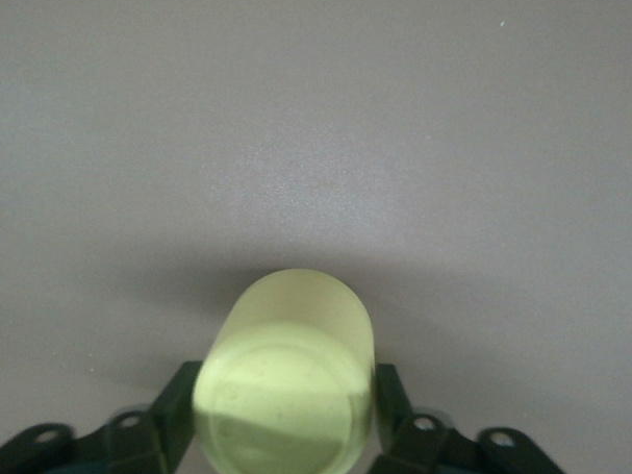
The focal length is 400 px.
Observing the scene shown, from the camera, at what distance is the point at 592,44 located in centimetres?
20.0

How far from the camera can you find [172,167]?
0.205m

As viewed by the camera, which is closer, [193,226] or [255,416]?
[255,416]

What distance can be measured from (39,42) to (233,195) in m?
0.128

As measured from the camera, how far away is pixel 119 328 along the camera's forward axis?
206mm

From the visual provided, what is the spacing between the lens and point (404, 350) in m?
0.203

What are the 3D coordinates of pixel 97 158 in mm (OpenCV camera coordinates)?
(-112, -40, 206)

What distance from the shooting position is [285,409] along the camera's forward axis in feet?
0.400

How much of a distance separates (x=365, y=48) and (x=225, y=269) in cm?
13.3

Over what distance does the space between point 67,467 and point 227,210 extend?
12.7cm

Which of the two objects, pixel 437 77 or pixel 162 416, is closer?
pixel 162 416

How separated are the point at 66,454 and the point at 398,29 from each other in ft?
0.712

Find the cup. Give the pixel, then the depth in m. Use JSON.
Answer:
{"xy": [285, 370], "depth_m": 0.122}

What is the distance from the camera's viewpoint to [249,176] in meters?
0.204

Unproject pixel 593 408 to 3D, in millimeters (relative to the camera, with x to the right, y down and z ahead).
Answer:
(141, 87, 201)

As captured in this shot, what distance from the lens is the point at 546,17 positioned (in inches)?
7.91

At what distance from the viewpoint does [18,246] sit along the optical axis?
0.207 metres
